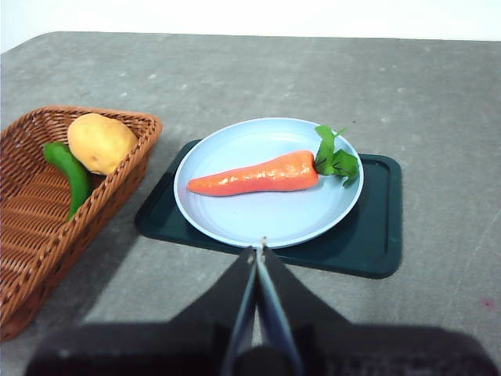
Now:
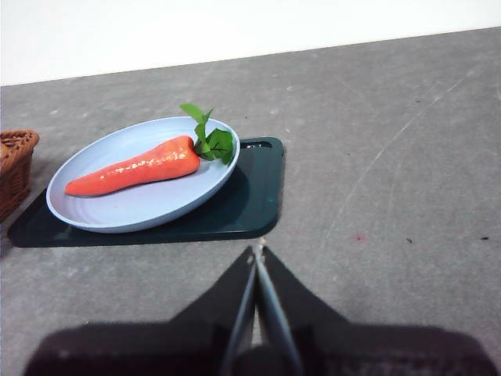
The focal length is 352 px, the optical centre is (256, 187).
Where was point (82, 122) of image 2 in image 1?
[183, 96]
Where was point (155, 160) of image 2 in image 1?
[276, 173]
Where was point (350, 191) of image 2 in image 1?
[476, 243]
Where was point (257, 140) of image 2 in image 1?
[372, 158]
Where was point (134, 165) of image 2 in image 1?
[256, 174]
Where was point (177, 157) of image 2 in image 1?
[298, 173]
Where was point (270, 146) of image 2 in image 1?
[387, 169]
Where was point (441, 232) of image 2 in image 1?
out of view
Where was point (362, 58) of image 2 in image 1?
[484, 63]
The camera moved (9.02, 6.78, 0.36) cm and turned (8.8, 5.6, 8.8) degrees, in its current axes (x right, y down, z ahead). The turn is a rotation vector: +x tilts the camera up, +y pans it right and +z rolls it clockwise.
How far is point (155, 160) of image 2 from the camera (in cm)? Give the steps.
Same point in image 1: (276, 173)
Lens distortion: small
With the camera's turn undone = (276, 173) rotated by (-8.8, -5.6, -8.8) degrees = (243, 227)
Shift in x = 243 − 155 = 88 px
Pixels from centre = 243 − 256 = -13 px
Depth = (focal length × move right − pixels from centre × move ahead) ÷ shift = (352 × 9.02 − (-13) × 0.36) ÷ 88 = (3175.04 − (-4.68)) ÷ 88 = 3179.72 ÷ 88 = 36.1 cm
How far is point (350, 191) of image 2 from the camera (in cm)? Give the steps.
Same point in image 1: (476, 243)
Lens distortion: small
With the camera's turn undone = (476, 243) rotated by (-8.8, -5.6, -8.8) degrees = (446, 264)
Shift in x = 446 − 350 = 96 px
Pixels from centre = 446 − 256 = 190 px
Depth = (focal length × move right − pixels from centre × move ahead) ÷ shift = (352 × 9.02 − 190 × 0.36) ÷ 96 = (3175.04 − 68.4) ÷ 96 = 3106.64 ÷ 96 = 32.4 cm
